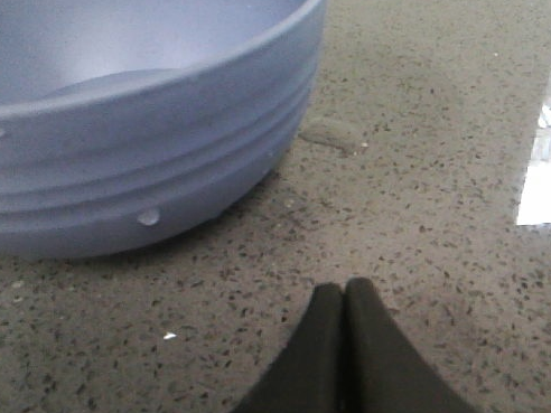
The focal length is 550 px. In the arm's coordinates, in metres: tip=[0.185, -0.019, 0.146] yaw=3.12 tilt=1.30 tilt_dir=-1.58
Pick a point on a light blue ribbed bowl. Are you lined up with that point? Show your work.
Light blue ribbed bowl: at (130, 85)
Spot straight below the gripper: (357, 403)
Offset right in the picture ~ -0.043 m
Offset up in the picture ~ 0.027 m
Picture right, in the arm's axes = (cos(yaw), sin(yaw)) = (cos(3.12), sin(3.12)) = (-1.000, 0.022)
Picture up, in the arm's axes = (-sin(yaw), cos(yaw)) = (-0.022, -1.000)
Move = offset right * picture right + offset up * picture up = -0.043 * (-1.000, 0.022) + 0.027 * (-0.022, -1.000) = (0.042, -0.028) m
Target = tip + move = (0.185, -0.019) + (0.042, -0.028) = (0.227, -0.047) m
Length of the move = sqrt(0.042**2 + (-0.028)**2) = 0.050 m
Lined up (within 0.02 m)? 0.050 >= 0.02, so no
